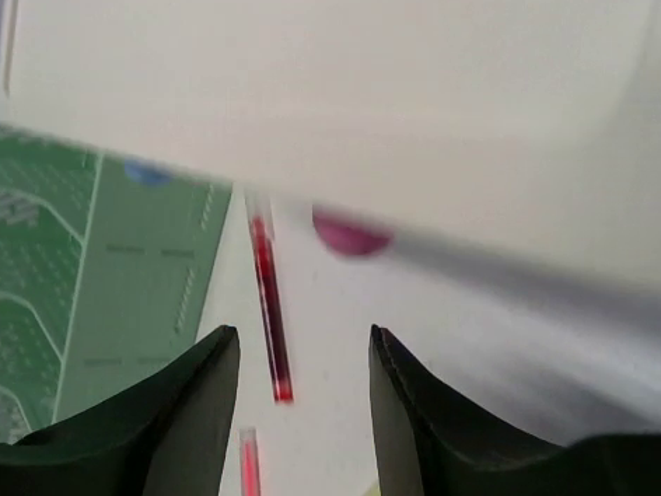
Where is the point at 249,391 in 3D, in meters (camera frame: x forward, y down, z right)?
(0.343, 0.091, -0.051)

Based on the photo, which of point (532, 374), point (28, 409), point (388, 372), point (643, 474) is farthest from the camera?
point (28, 409)

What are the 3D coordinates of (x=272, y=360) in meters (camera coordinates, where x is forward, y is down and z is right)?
(0.318, 0.066, -0.034)

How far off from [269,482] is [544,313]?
0.20 m

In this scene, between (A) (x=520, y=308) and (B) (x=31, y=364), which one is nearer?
(A) (x=520, y=308)

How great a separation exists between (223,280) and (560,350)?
237mm

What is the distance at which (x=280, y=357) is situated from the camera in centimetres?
31.7

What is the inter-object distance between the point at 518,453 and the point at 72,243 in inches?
22.65

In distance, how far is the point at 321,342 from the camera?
29.7 cm

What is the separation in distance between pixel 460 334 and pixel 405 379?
134 mm

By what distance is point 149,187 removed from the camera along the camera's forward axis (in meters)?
0.34

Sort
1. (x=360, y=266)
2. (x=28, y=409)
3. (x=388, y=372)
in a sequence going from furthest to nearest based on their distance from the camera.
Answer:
1. (x=28, y=409)
2. (x=360, y=266)
3. (x=388, y=372)

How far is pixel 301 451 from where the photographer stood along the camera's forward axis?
0.987ft

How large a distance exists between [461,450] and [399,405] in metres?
0.02

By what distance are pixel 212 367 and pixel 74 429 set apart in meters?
0.04

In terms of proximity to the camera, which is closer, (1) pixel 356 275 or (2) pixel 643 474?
(2) pixel 643 474

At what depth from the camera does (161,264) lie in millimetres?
363

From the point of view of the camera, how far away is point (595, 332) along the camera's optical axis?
0.19 meters

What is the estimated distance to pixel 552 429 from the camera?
0.651ft

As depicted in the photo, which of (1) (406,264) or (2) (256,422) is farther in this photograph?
(2) (256,422)

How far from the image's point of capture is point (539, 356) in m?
0.20

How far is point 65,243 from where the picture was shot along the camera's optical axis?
0.56 meters

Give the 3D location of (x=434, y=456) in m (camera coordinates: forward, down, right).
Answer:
(0.069, 0.027, 0.013)
